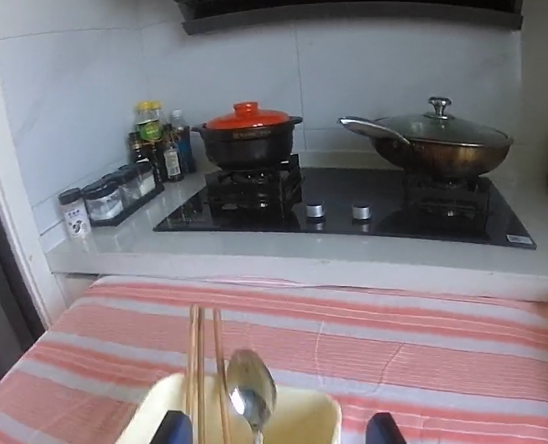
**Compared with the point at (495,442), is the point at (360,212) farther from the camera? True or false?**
True

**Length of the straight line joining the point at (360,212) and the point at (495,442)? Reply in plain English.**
My estimate is 49.1cm.

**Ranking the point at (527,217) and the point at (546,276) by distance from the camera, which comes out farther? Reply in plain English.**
the point at (527,217)

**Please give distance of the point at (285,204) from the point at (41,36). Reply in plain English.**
The distance is about 71.9cm.

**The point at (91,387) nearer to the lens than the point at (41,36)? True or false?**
True

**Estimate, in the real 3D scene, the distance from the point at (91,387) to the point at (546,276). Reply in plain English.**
About 72.0cm, straight-line.

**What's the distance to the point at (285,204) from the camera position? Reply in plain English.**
I'd say 88.5cm.

